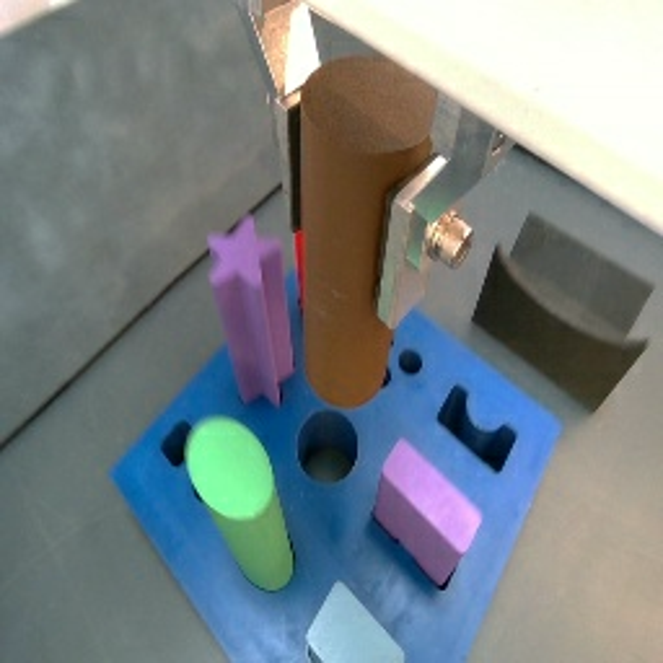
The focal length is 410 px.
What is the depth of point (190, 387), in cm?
31.0
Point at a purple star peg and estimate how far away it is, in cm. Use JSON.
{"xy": [247, 306], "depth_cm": 23.9}
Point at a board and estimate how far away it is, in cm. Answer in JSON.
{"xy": [156, 472], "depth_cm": 27.8}
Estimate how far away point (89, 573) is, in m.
0.30
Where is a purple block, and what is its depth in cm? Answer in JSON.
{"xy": [428, 508], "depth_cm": 21.3}
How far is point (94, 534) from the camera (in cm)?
30.8
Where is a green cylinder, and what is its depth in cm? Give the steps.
Location: (239, 498)
Opposite edges: (215, 519), (275, 485)
Size in the image = √((275 − 215)² + (519 − 485)²) = 69 px
Actual size ≈ 2.7 cm
Distance = focal length × actual size / size in the image = 410 × 2.7 / 69 = 16.0 cm
